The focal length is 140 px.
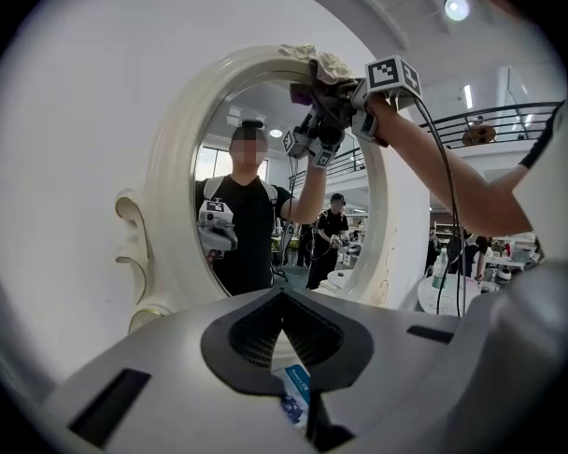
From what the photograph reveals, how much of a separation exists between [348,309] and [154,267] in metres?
0.18

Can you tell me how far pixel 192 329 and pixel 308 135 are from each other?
402 mm

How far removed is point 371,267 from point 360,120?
0.35 m

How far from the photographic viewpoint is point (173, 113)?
10.5cm

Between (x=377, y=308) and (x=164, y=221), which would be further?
(x=164, y=221)

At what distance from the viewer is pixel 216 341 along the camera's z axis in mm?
48

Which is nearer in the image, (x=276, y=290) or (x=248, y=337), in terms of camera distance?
(x=248, y=337)

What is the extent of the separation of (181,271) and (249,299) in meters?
0.09

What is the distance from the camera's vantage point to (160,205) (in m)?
0.11

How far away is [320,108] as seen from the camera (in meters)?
0.27

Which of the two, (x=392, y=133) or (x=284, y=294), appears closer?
(x=284, y=294)

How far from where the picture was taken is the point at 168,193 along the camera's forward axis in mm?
116

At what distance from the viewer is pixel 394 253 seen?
410 mm

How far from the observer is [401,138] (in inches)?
7.18

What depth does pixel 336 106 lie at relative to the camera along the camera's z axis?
9.65 inches

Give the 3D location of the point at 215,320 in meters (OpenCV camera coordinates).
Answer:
(-0.036, 0.050, 0.062)

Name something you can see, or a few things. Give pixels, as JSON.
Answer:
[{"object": "cloth", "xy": [319, 86]}, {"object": "mirror", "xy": [175, 170]}]

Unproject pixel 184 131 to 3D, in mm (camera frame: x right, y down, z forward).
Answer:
(-109, -105, 116)
